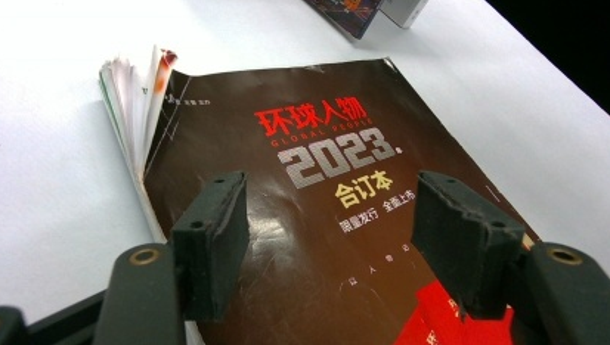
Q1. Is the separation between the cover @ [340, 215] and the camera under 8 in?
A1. yes

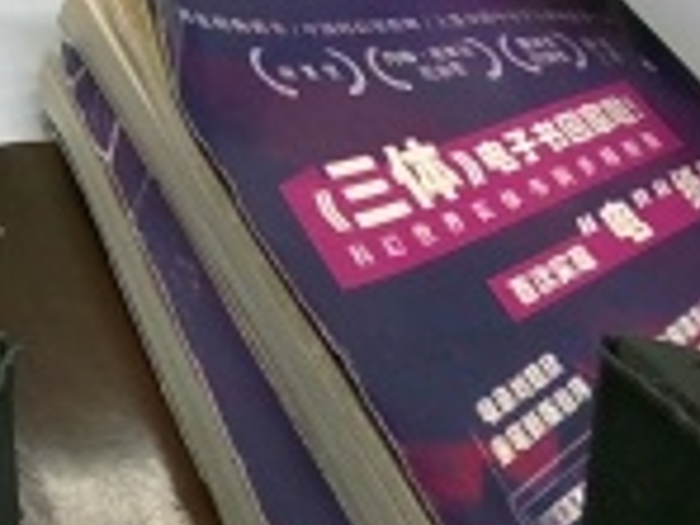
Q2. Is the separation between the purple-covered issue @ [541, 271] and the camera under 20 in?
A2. yes

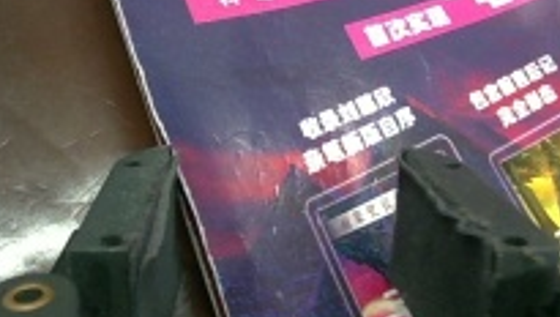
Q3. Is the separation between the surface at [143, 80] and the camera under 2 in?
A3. no

